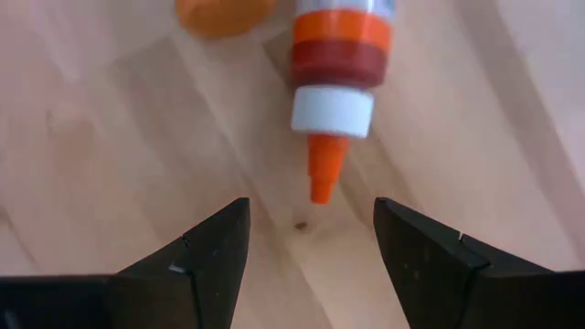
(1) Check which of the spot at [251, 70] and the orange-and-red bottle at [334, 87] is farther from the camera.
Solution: the spot at [251, 70]
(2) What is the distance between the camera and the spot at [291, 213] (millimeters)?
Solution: 126 millimeters
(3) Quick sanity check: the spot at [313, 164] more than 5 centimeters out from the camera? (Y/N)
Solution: Y
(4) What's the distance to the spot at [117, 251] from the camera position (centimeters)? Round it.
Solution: 12 centimeters
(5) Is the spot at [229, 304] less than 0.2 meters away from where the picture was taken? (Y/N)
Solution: Y
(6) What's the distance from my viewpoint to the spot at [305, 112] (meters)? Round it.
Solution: 0.10 meters
